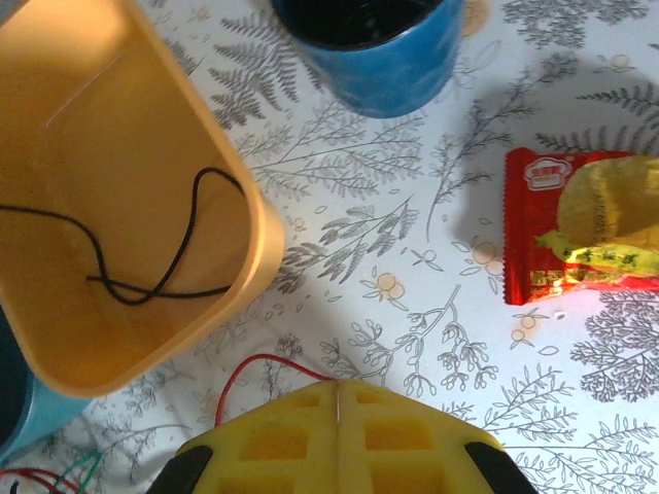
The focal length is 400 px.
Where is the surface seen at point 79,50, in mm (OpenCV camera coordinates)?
(-184, -143, 289)

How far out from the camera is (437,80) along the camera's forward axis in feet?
0.712

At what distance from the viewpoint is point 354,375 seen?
239mm

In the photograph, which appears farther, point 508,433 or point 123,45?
point 123,45

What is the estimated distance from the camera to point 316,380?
245 mm

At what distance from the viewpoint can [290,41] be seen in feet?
0.892

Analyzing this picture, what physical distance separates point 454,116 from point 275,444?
215 mm

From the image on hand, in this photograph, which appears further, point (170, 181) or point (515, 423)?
point (170, 181)

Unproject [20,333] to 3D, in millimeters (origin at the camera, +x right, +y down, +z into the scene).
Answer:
(-176, 49, 224)

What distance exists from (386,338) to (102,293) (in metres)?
0.203

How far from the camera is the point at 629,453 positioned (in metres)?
0.196

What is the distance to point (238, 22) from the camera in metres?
0.286

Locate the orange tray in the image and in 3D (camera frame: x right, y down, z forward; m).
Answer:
(263, 235), at (-0.034, -0.006, 0.197)

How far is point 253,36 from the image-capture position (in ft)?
0.921

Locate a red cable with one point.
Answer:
[273,357]

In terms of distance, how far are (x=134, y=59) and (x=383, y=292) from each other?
0.257 meters

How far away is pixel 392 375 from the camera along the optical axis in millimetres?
232

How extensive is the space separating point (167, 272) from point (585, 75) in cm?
28.0
